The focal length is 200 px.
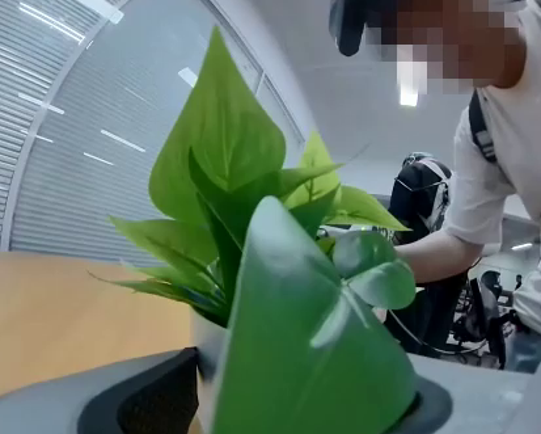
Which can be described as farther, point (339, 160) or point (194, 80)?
point (339, 160)

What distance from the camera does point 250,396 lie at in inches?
1.78

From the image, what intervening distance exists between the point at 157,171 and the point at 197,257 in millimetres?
55

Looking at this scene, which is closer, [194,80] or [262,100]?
[194,80]

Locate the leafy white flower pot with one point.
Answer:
[206,348]

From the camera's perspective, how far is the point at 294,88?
2.275 meters

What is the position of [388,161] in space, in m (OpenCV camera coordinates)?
(1.902, -0.953, 2.972)

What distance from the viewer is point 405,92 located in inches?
76.05

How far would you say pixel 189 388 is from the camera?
7.4 cm

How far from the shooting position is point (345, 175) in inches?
132.32

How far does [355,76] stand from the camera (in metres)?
2.051

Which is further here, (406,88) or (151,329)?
(406,88)

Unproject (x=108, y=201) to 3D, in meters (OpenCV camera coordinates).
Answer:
(-0.687, -0.092, 0.718)

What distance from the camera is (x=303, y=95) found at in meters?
2.525

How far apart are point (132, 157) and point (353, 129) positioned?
2.850 meters

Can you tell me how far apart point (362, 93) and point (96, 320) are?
2964mm

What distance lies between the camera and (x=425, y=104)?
6.348ft
